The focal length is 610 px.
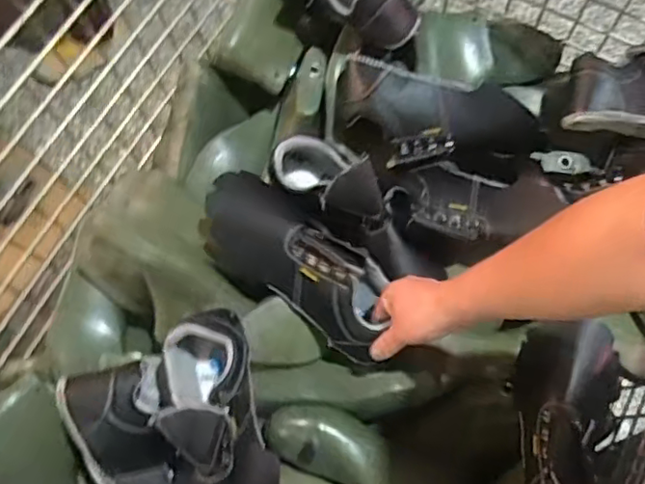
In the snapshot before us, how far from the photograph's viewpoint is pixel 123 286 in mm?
814

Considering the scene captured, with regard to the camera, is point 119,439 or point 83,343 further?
point 83,343

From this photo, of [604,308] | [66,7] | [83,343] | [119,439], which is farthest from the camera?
[66,7]

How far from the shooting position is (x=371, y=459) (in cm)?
72.4

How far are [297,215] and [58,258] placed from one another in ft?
1.17

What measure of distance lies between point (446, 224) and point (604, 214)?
33.2cm

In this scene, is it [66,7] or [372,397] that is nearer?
[372,397]

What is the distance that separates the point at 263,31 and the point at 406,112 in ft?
0.89

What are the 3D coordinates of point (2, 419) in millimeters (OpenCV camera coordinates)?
(-371, 207, 730)

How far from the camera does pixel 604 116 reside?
778 mm

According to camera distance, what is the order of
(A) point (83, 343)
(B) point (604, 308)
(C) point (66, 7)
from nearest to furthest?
(B) point (604, 308) → (A) point (83, 343) → (C) point (66, 7)

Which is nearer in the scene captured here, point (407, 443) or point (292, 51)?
point (407, 443)

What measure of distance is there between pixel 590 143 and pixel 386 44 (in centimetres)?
32.2

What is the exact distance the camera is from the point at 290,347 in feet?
2.65

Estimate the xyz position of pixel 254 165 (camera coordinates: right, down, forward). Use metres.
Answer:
(-0.105, -0.119, 0.948)

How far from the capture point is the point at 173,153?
89.8 cm

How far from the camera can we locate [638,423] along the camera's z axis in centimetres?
80.2

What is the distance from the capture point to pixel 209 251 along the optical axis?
0.78 m

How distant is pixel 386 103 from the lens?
779mm

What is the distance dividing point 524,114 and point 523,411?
1.272ft

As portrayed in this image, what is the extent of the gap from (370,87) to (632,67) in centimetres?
36.1

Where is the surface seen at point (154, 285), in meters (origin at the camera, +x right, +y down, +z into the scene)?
(-0.202, 0.053, 0.748)

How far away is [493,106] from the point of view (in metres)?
0.77
